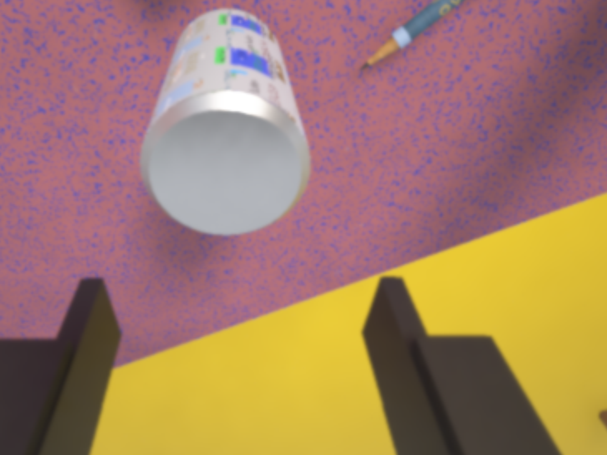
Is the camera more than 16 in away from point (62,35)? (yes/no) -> No
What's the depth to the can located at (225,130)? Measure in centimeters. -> About 12.9 cm
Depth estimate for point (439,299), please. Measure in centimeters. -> About 159.8 cm
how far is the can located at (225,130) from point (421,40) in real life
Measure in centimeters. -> About 16.9 cm
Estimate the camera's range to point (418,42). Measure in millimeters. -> About 243 mm
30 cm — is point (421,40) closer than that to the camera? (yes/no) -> Yes
